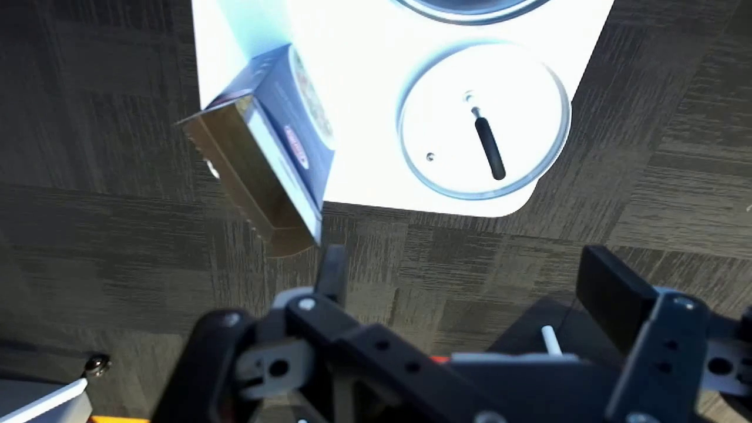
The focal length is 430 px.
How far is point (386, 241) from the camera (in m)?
1.298
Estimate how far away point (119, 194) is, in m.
1.226
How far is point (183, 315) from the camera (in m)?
1.502
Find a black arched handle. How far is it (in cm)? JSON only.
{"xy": [482, 124], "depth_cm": 35.1}
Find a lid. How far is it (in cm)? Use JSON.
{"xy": [494, 148], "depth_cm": 34.9}
